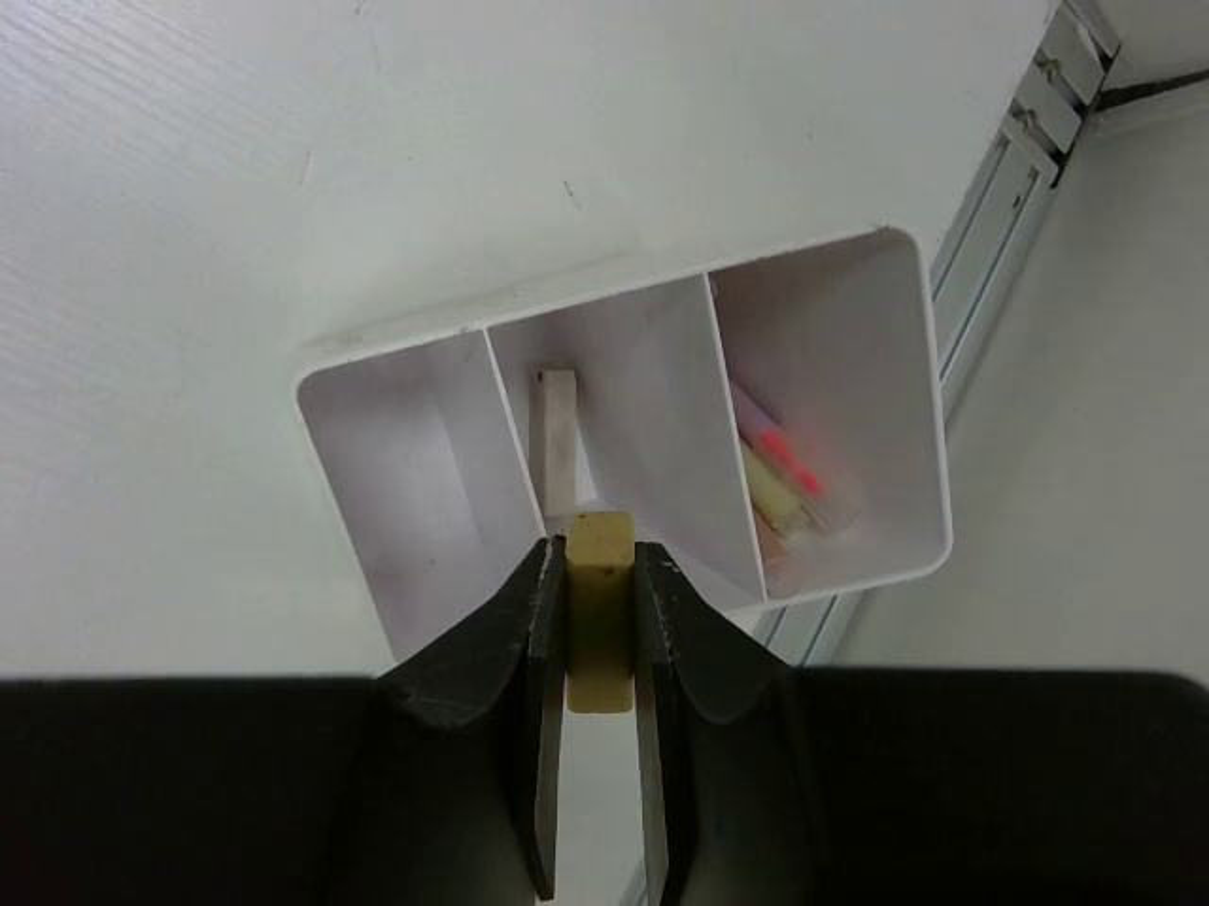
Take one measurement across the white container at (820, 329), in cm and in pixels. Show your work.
True span ~ 19.4 cm
Edge pixels: (332, 488), (938, 402)
Apparent span = sqrt((938 - 332)**2 + (488 - 402)**2) = 612 px
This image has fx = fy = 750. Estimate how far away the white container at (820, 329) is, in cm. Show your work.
Depth = focal length * true span / apparent span = 750 * 19.4 / 612 = 23.8 cm
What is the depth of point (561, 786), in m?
0.332
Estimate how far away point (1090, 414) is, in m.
0.385
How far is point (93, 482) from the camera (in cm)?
22.8
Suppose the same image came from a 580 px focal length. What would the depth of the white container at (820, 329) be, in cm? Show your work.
Depth = focal length * true span / apparent span = 580 * 19.4 / 612 = 18.4 cm
